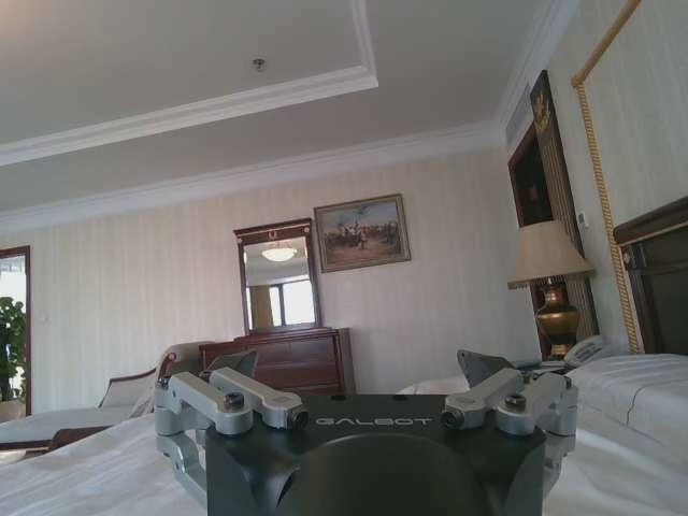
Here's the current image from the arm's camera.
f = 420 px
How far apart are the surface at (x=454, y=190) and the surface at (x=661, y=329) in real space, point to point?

2.160 metres.

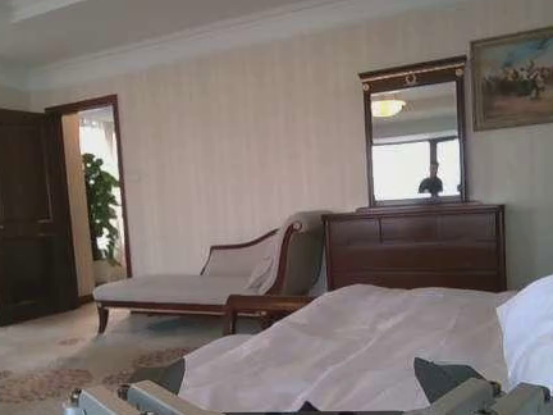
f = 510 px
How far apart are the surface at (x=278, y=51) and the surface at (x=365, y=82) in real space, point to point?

0.754 metres.

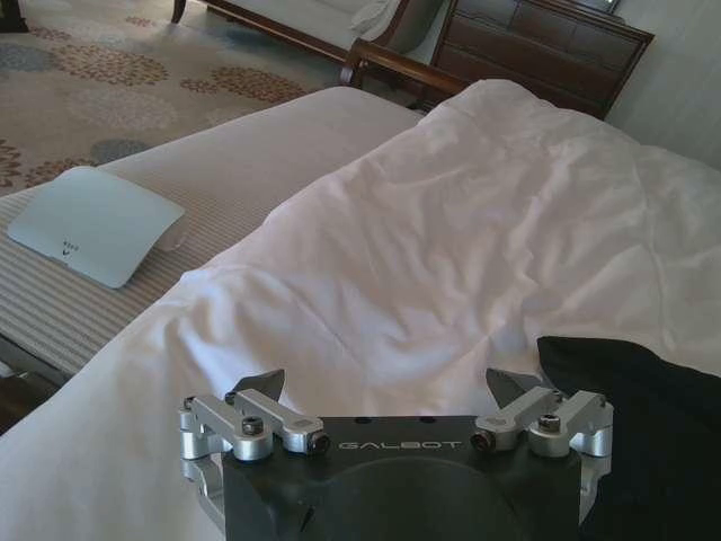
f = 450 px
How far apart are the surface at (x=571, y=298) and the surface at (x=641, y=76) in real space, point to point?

3.001 metres.

